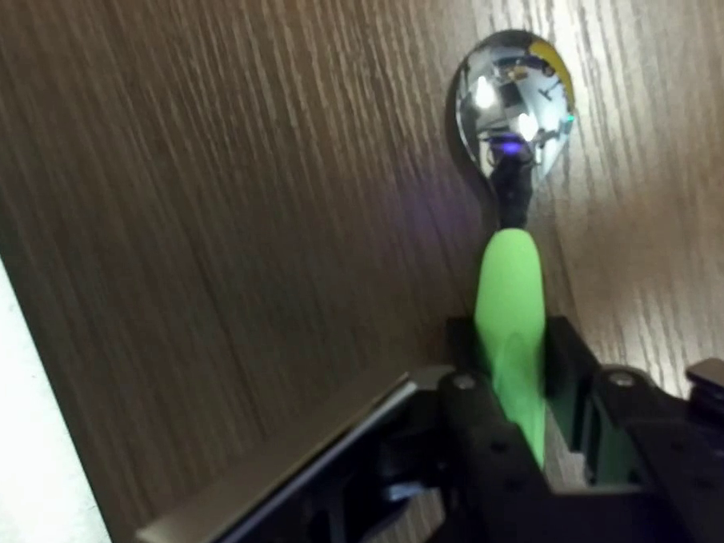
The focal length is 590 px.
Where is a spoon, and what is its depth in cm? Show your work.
Pixel: (515, 93)
Endpoints: (458, 129), (570, 129)
Size in the image = 570 - 458 = 112 px
True size ≈ 3.0 cm
Distance = focal length × true size / size in the image = 590 × 3.0 / 112 = 15.8 cm
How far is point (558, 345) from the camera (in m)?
0.146
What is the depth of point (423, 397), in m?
0.120
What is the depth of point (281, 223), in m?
0.167
